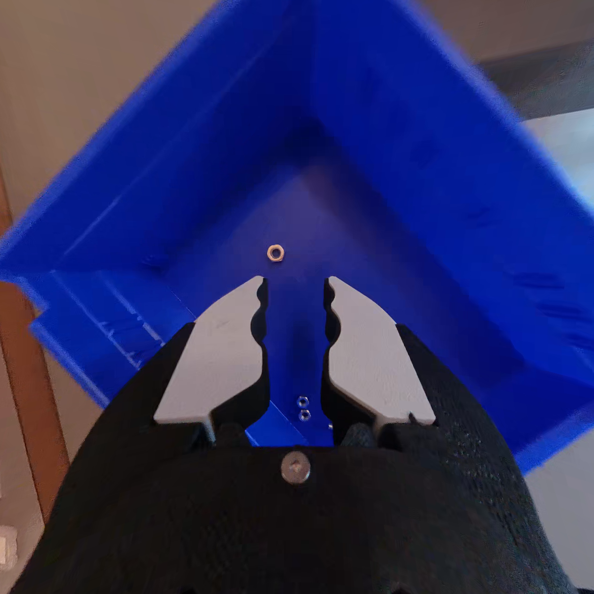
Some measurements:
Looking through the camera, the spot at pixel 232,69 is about 12 cm away.
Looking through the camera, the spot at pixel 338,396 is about 7 cm away.
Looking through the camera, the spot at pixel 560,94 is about 19 cm away.
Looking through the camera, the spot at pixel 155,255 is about 20 cm away.
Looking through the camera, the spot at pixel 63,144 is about 21 cm away.
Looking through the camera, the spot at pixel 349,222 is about 20 cm away.
